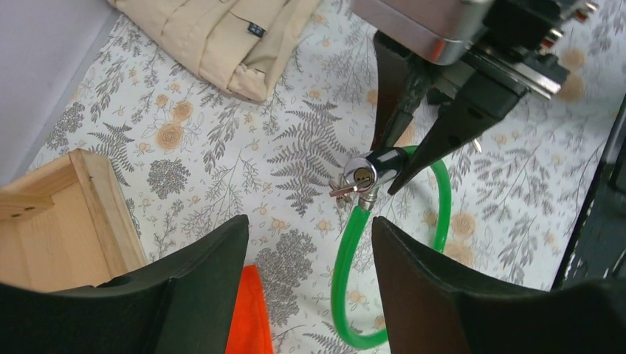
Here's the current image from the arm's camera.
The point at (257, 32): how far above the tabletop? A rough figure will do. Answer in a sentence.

Relative to the tabletop, the height of the point at (257, 32) is 0.04 metres.

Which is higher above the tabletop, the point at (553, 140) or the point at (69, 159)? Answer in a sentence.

The one that's higher is the point at (69, 159).

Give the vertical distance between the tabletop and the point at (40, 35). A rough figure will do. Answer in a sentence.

Relative to the tabletop, the height of the point at (40, 35) is 0.06 metres.

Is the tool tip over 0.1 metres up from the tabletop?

Yes.

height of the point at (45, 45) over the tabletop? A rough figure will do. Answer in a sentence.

The point at (45, 45) is 0.05 metres above the tabletop.

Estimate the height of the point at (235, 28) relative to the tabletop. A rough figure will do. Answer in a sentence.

The point at (235, 28) is 0.04 metres above the tabletop.

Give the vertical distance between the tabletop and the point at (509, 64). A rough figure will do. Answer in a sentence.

The point at (509, 64) is 0.28 metres above the tabletop.

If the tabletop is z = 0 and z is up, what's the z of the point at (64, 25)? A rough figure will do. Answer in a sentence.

Relative to the tabletop, the height of the point at (64, 25) is 0.04 metres.

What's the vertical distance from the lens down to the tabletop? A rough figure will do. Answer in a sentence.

The camera is 0.41 metres above the tabletop.

